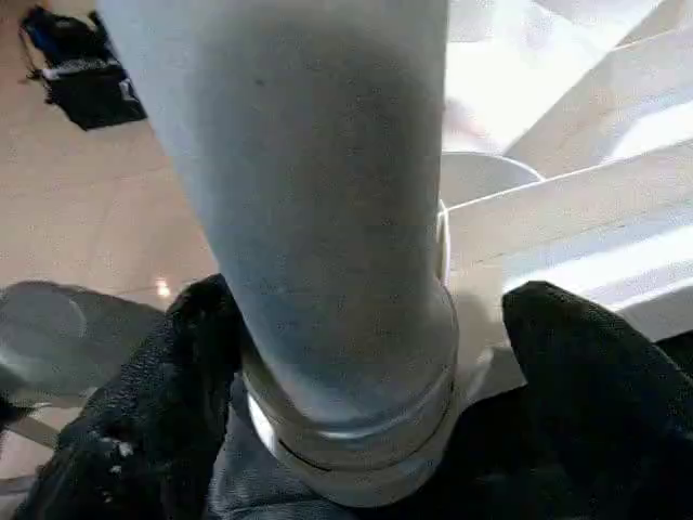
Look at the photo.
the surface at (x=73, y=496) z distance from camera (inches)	2
